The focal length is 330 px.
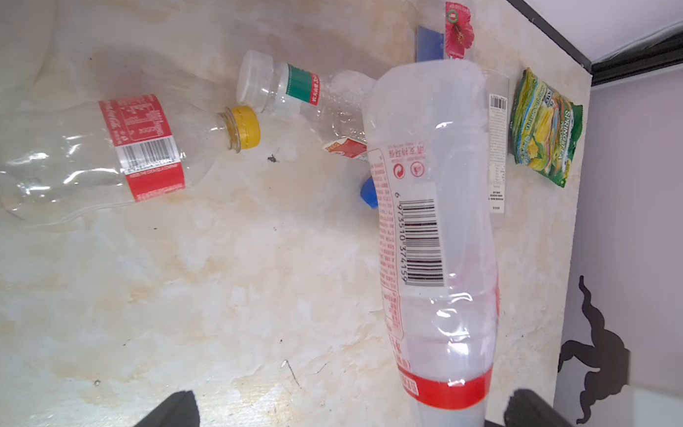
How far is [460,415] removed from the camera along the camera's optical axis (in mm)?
150

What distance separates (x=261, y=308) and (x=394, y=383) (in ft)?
0.63

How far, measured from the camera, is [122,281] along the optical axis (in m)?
0.25

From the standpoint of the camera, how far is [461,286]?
13.9cm

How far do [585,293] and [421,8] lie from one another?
0.57 meters

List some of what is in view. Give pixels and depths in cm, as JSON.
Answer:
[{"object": "yellow cap", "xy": [244, 128], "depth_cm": 24.8}]

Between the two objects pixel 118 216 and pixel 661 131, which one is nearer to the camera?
pixel 118 216

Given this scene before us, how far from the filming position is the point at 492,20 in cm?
45.7

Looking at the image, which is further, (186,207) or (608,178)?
(608,178)

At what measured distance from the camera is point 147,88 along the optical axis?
25.5cm

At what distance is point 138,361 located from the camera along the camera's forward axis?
10.01 inches

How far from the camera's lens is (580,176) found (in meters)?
0.59

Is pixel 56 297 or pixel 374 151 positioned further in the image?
pixel 56 297

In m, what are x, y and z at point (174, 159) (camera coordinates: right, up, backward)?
(-0.105, 0.032, -0.212)

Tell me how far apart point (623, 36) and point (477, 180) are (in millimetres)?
689

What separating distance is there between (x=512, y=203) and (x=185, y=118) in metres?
0.45

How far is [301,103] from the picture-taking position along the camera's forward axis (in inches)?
10.46

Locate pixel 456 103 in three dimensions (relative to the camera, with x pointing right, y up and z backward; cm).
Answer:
(4.5, 4.0, -13.0)
